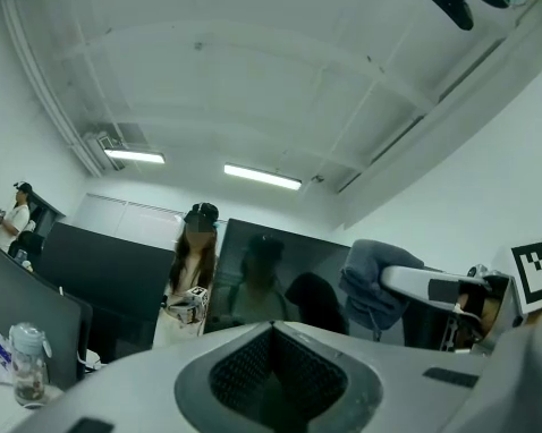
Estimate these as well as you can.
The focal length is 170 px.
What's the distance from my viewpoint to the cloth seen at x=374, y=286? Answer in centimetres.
14.2
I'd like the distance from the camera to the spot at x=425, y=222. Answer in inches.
56.3
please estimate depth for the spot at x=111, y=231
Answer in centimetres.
235.7
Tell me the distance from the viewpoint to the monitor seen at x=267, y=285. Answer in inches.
8.0
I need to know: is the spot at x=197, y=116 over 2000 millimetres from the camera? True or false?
True.
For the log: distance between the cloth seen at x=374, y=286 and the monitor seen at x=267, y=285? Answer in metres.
0.124
